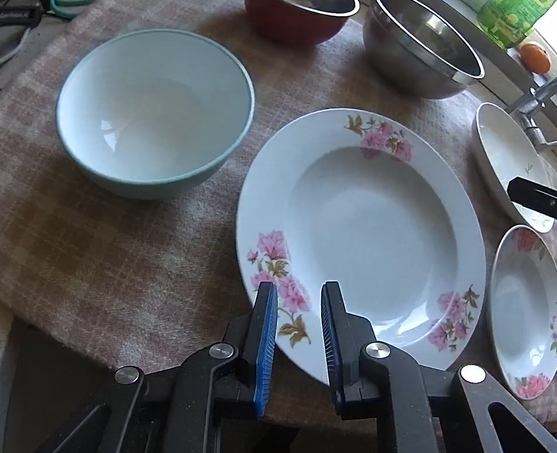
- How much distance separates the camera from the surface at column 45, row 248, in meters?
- 0.153 m
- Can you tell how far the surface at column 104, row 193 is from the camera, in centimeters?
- 17.5 cm
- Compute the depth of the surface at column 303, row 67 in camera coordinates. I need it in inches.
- 10.2 in
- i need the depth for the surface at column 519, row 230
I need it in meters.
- 0.242 m
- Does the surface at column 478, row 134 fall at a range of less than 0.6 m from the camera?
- Yep
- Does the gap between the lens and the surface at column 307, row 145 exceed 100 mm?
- Yep
